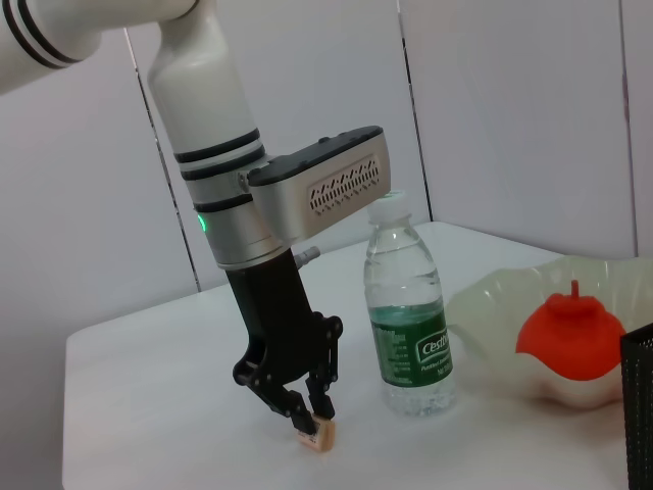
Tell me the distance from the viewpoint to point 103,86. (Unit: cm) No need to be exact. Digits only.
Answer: 84
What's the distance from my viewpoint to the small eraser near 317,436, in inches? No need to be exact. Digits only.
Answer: 18
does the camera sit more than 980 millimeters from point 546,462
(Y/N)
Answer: N.
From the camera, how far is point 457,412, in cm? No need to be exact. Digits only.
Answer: 49
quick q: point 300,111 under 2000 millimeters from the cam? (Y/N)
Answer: Y.
